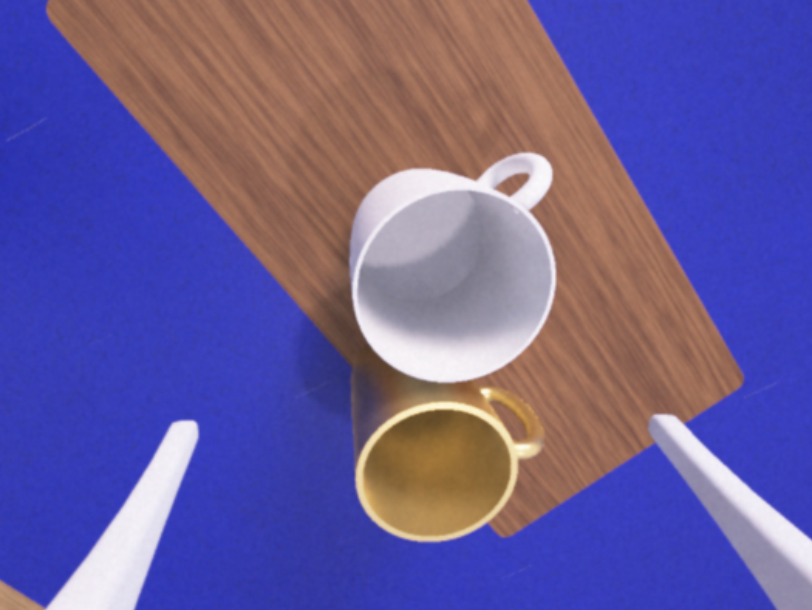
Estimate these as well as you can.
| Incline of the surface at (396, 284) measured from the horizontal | 0° |
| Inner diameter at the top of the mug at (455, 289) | 0.09 m |
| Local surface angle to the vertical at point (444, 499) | 2° |
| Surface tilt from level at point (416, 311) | 85° |
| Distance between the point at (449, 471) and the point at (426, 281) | 0.12 m |
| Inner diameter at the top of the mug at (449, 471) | 0.08 m |
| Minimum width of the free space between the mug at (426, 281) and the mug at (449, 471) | 0.01 m |
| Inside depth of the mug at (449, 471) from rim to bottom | 0.11 m |
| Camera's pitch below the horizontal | 69° |
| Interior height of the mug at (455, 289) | 0.10 m |
